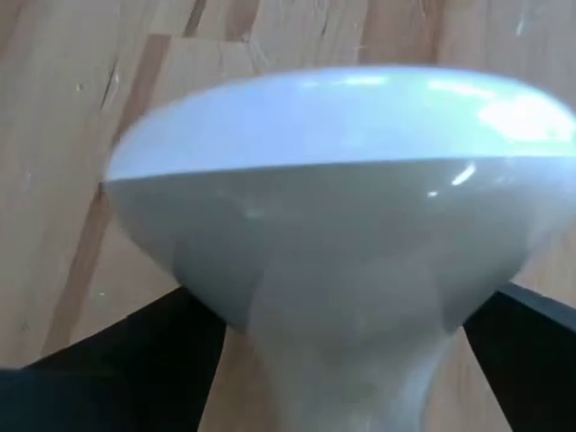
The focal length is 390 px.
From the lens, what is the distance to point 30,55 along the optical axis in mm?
166

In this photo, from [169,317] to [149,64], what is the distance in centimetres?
11.9

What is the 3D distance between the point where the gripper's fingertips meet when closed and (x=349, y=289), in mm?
38

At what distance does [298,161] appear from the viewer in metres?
0.065

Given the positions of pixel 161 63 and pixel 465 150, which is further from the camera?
pixel 161 63

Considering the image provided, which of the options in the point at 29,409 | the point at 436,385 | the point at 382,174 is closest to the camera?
the point at 29,409

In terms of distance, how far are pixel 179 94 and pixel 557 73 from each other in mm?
140

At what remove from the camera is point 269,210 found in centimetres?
6.7

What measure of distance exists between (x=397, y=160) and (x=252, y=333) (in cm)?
4.9

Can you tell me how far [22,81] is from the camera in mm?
163

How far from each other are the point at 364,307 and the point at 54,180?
0.426ft

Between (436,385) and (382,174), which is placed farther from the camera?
(436,385)

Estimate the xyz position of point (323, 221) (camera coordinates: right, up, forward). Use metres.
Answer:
(0.006, -0.001, 0.065)

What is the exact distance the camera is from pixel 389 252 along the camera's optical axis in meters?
0.067

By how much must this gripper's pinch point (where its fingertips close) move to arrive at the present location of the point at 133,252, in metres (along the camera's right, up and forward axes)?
(-0.069, 0.006, 0.028)

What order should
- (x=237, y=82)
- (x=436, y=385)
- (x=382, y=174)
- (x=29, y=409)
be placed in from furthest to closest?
(x=237, y=82) → (x=436, y=385) → (x=382, y=174) → (x=29, y=409)

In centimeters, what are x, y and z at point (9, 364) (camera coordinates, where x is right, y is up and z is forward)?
(-9.1, -4.9, 13.1)

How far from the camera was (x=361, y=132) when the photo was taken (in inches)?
2.56

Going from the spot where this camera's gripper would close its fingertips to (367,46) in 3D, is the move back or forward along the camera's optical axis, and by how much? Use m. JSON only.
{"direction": "forward", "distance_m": 0.038}

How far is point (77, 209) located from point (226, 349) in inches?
2.96

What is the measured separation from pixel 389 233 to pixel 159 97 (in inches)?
4.72

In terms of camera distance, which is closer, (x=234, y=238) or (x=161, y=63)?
(x=234, y=238)

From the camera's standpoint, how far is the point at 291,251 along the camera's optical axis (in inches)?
2.69

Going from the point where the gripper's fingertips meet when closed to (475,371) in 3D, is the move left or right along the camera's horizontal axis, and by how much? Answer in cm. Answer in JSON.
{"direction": "right", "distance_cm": 3.9}

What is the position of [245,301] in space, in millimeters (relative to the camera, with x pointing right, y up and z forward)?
(-8, -17, 78)

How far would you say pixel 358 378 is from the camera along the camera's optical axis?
8.9 centimetres

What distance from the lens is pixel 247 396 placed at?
0.386ft
